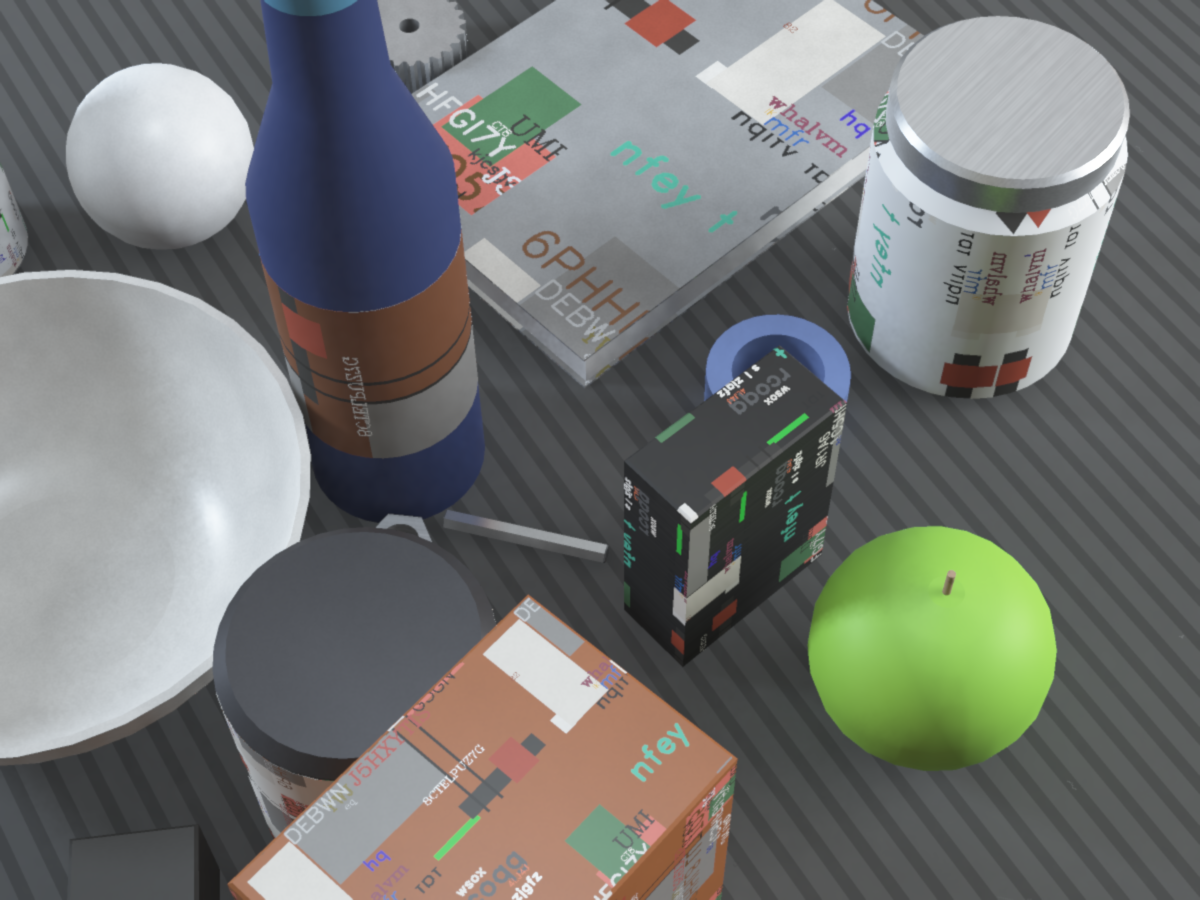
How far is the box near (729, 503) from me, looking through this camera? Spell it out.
Twenty-one inches
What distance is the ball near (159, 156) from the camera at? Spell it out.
Twenty-six inches
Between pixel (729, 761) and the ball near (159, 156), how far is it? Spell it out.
Fourteen inches
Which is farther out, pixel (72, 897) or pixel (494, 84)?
Pixel (494, 84)
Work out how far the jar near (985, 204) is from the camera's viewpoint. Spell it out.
Twenty-three inches
